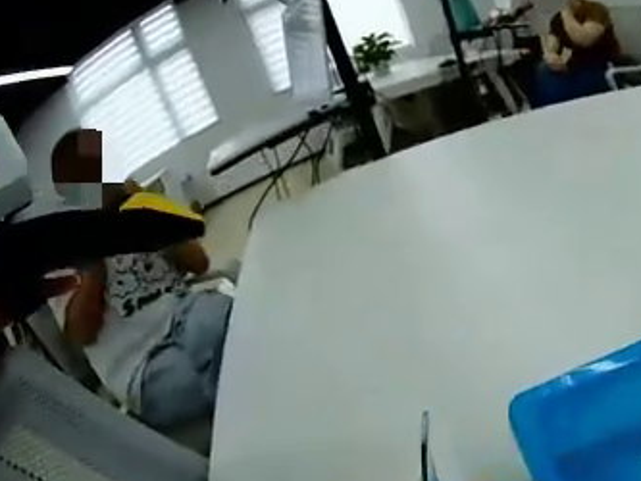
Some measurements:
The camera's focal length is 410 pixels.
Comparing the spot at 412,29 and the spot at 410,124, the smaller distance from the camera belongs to the spot at 410,124.
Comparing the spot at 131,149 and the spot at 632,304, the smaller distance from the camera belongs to the spot at 632,304.
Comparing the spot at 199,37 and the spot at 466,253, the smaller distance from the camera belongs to the spot at 466,253.
